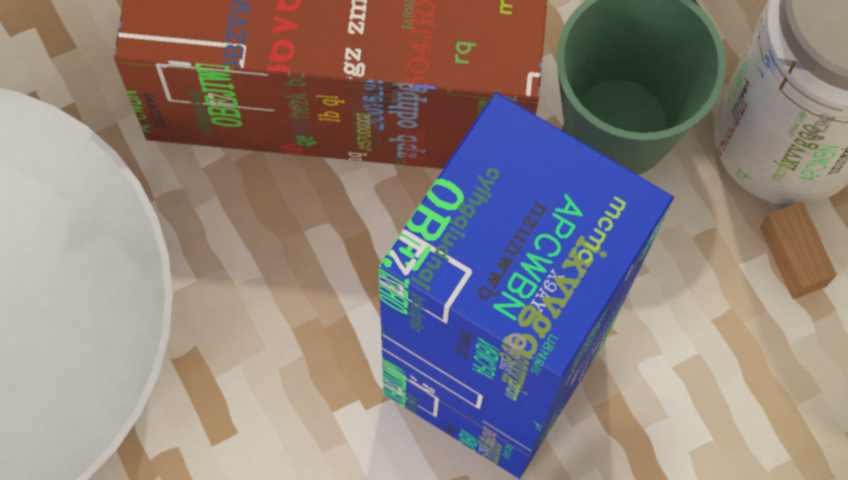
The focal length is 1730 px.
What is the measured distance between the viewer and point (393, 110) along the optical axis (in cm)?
70.8

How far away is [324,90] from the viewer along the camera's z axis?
694 mm

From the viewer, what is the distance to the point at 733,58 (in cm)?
78.9

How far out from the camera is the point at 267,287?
29.66 inches

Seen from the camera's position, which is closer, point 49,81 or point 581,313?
point 581,313

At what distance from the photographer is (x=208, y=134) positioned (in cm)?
75.6

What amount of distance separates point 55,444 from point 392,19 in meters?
0.224

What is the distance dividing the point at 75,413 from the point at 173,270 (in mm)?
76

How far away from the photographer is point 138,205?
71.8 cm

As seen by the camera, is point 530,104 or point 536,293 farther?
point 530,104

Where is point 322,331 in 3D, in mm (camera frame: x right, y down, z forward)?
(-44, 39, 748)

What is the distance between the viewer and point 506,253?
21.84 inches

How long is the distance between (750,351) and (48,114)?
0.316m

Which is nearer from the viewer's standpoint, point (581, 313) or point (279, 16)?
point (581, 313)

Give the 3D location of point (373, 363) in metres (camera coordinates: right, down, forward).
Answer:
(-0.022, 0.053, 0.744)

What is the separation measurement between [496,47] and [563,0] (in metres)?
0.120

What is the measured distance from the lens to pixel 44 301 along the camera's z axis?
0.746m
